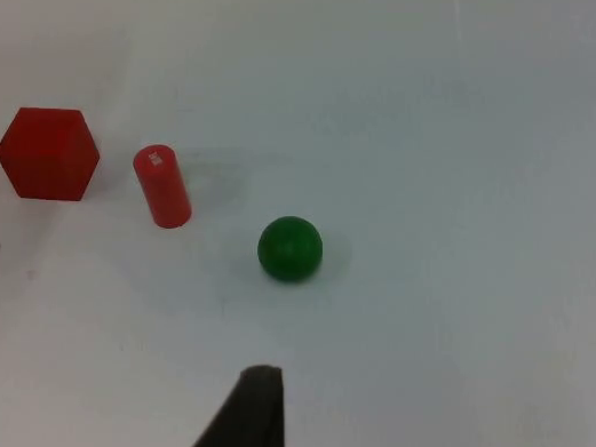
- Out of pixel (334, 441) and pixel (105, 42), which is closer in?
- Pixel (334, 441)
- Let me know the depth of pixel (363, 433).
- 15.8 inches
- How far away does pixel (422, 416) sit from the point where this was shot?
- 16.0 inches
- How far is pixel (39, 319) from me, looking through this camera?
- 18.4 inches
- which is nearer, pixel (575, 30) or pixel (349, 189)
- Pixel (349, 189)
